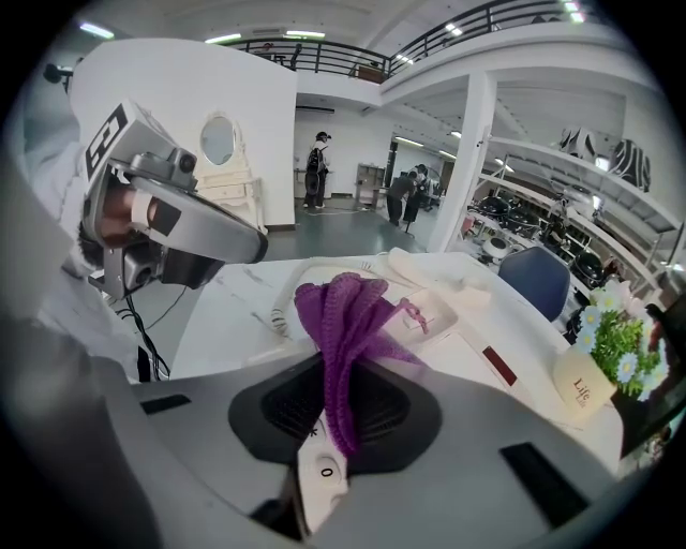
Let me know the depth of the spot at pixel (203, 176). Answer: Maybe 1361 millimetres.
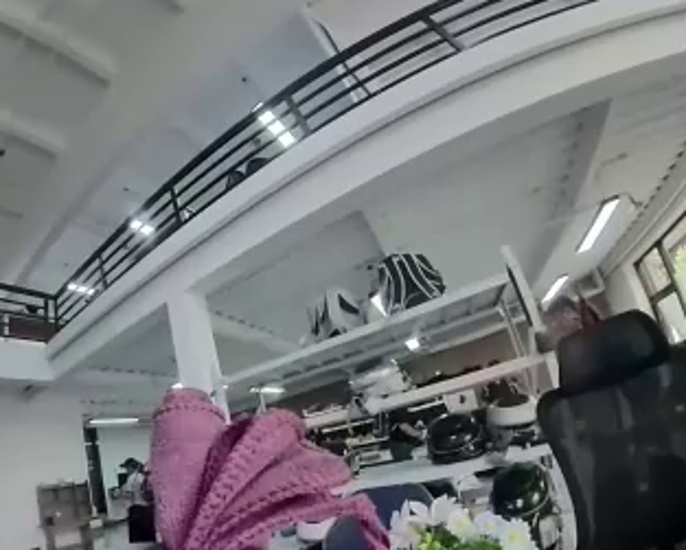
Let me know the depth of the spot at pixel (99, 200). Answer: Maybe 4938 millimetres.
